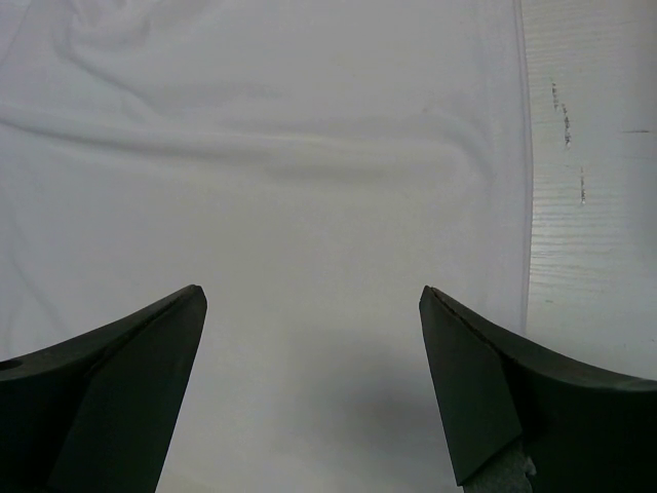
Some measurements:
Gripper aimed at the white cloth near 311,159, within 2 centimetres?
No.
